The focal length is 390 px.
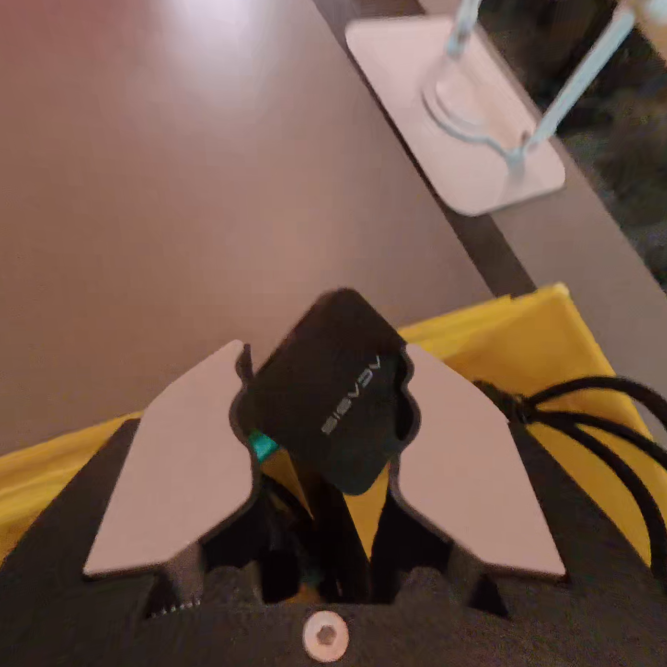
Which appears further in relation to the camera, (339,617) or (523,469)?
(523,469)

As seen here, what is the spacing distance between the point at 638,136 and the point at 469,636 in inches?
99.69

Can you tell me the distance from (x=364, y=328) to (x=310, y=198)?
211 millimetres

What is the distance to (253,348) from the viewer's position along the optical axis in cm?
25.2

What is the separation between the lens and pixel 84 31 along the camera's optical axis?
311 millimetres

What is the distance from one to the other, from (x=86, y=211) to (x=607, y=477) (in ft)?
1.143

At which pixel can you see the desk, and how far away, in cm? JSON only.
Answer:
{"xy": [90, 160], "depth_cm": 27.1}

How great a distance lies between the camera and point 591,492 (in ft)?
0.695

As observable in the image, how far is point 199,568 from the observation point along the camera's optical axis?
0.061m

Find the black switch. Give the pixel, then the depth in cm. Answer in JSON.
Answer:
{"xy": [331, 396], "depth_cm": 12.7}

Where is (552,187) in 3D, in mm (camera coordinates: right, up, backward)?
(214, 141, -400)

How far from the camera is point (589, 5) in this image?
212.2cm

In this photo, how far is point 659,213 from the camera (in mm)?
1749

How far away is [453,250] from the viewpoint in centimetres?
33.6

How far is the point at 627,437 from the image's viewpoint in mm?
177

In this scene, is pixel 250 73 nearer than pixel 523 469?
No

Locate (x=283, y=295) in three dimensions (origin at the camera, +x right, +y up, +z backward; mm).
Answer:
(-35, 25, -273)

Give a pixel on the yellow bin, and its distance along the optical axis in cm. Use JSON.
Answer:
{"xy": [528, 339], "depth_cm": 22.2}

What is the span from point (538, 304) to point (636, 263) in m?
0.275
